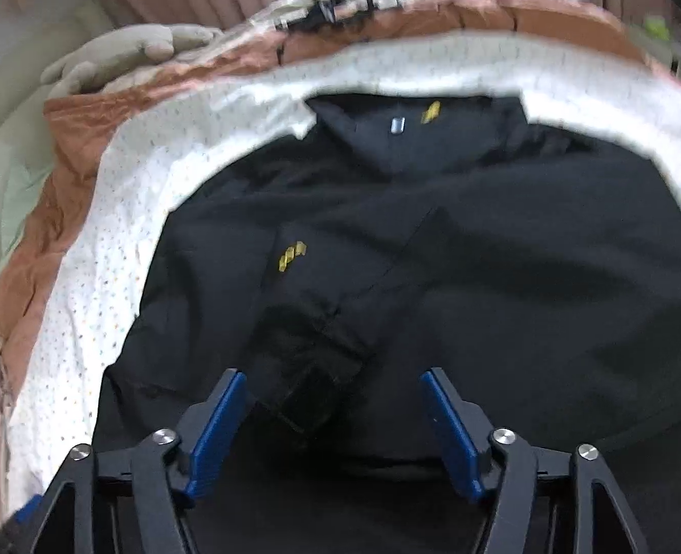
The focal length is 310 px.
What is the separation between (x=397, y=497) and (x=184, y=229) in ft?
0.945

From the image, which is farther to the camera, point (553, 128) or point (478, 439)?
point (553, 128)

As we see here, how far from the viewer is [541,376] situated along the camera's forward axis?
142 millimetres

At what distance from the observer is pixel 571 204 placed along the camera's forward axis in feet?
0.622

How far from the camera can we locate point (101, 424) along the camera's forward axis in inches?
7.81

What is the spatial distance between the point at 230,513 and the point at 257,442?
0.175ft

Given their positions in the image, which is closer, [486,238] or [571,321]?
[571,321]

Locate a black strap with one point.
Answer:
(343, 8)

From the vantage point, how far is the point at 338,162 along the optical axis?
0.270 m

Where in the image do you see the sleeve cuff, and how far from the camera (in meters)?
(312, 391), 0.175 meters

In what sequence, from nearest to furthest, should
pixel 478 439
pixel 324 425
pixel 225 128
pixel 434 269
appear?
1. pixel 478 439
2. pixel 324 425
3. pixel 434 269
4. pixel 225 128

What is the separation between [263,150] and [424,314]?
0.811ft

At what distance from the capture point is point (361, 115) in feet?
1.043

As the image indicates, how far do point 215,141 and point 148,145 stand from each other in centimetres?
18.0

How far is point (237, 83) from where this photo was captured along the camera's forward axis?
44.1cm

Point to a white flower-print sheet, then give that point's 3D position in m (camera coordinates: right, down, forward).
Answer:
(88, 268), at (-0.384, -0.018, 0.371)

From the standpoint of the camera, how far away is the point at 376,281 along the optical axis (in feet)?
0.672

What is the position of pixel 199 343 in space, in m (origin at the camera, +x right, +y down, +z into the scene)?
(-0.105, 0.049, 0.216)

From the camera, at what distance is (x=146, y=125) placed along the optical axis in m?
0.479

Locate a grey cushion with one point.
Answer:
[134,49]

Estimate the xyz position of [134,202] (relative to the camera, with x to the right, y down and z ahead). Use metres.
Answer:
(-0.327, -0.124, 0.416)

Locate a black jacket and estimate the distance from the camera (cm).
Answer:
(455, 258), 19.7 cm
